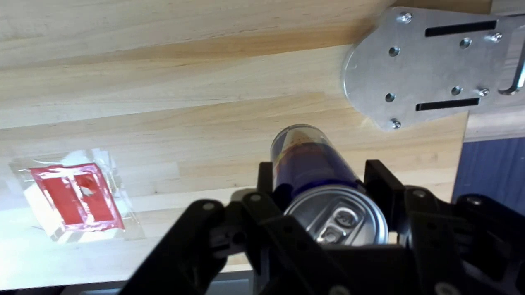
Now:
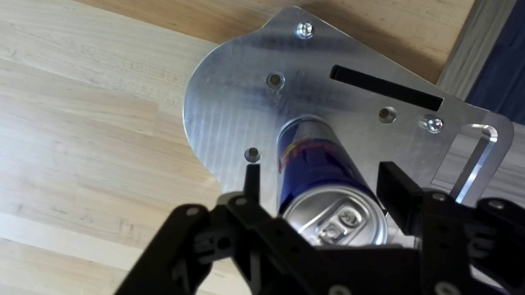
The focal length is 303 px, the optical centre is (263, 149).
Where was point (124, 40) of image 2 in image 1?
[298, 64]
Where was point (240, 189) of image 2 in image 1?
[387, 120]
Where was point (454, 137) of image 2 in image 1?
[510, 39]
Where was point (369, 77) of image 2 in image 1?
[448, 26]
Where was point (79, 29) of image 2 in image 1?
[272, 68]
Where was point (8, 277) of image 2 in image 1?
hidden
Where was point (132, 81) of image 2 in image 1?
[307, 84]
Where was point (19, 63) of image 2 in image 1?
[243, 100]
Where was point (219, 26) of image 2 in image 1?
[350, 33]
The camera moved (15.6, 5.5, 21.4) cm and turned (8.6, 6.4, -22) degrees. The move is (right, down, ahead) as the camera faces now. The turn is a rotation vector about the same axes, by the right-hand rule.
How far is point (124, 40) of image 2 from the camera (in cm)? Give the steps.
Same point in image 1: (298, 64)
Lens distortion: small
Corrected for the turn = (298, 64) rotated by (-8.6, -6.4, 22) degrees = (284, 123)
Parallax in x = 284 − 124 = 160 px
Pixels from centre = 284 − 263 = 21 px
Depth = (focal length × move right − pixels from centre × move ahead) ÷ parallax = (303 × 15.6 − 21 × 21.4) ÷ 160 = (4726.8 − 449.4) ÷ 160 = 4277.4 ÷ 160 = 26.7 cm
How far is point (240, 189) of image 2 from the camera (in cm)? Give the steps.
Same point in image 1: (387, 120)
Lens distortion: small
Corrected for the turn = (387, 120) rotated by (-8.6, -6.4, 22) degrees = (344, 206)
Parallax in x = 344 − 240 = 104 px
Pixels from centre = 344 − 263 = 81 px
Depth = (focal length × move right − pixels from centre × move ahead) ÷ parallax = (303 × 15.6 − 81 × 21.4) ÷ 104 = (4726.8 − 1733.4) ÷ 104 = 2993.4 ÷ 104 = 28.8 cm
